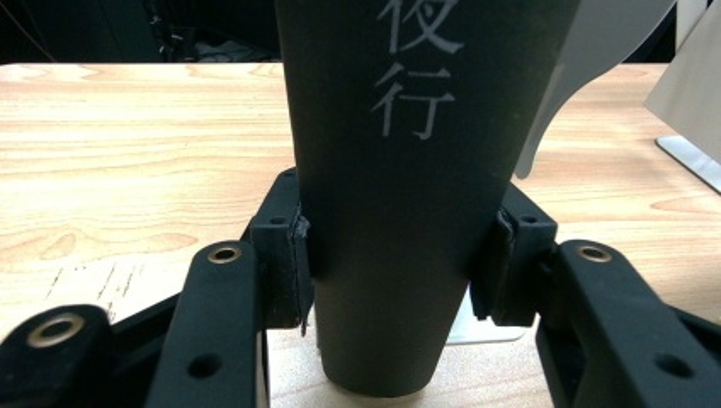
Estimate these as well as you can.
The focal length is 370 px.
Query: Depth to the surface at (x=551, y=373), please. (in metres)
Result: About 0.071 metres.
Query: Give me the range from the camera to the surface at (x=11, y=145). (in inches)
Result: About 8.2 inches.
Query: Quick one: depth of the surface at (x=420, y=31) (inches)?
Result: About 1.8 inches.
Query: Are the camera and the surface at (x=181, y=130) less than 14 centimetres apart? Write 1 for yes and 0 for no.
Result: 0
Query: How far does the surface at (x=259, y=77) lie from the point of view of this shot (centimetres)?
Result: About 28.3 centimetres.
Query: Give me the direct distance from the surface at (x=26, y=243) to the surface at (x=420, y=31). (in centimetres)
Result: About 19.7 centimetres.
